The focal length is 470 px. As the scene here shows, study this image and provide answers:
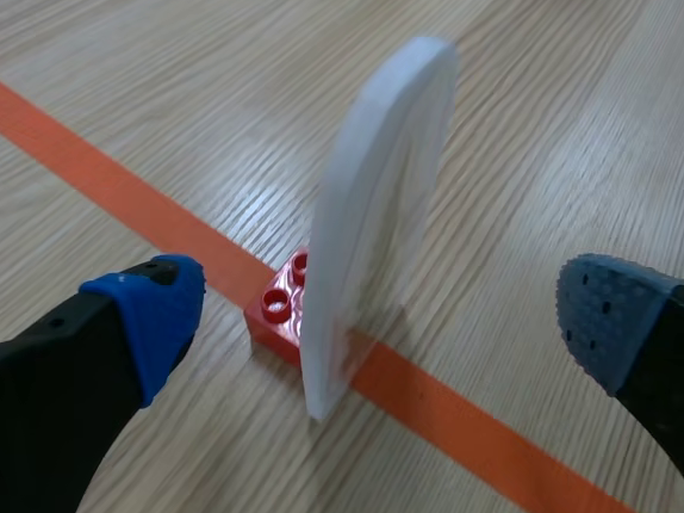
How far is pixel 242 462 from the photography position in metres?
0.14

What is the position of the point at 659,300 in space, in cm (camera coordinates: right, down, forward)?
(5.5, 0.8, 8.0)

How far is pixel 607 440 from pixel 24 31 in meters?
0.32

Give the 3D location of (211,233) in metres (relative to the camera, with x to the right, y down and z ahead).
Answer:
(-0.051, -0.009, 0.183)

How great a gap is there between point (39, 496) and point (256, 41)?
0.23 metres

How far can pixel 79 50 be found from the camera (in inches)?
9.13

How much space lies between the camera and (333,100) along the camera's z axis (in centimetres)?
22.9

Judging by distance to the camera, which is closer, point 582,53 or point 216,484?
point 216,484

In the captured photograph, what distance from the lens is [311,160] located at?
20.7 cm

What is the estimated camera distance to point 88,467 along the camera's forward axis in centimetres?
8.3

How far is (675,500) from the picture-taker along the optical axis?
0.15m

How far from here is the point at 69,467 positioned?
7.8cm

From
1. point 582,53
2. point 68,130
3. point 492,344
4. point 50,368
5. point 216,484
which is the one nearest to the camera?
point 50,368

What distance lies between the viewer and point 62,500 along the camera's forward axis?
7.6cm

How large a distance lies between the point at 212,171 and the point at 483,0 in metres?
0.21

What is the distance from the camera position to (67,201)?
185 mm

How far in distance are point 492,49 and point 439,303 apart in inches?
6.62

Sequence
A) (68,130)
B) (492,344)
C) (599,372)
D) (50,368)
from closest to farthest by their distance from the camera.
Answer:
(50,368), (599,372), (492,344), (68,130)

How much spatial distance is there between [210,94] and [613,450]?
22.0cm

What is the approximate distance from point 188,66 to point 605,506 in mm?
251

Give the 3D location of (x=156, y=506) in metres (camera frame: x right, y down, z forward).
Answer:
(-0.053, 0.072, 0.134)

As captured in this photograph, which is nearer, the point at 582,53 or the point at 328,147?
the point at 328,147
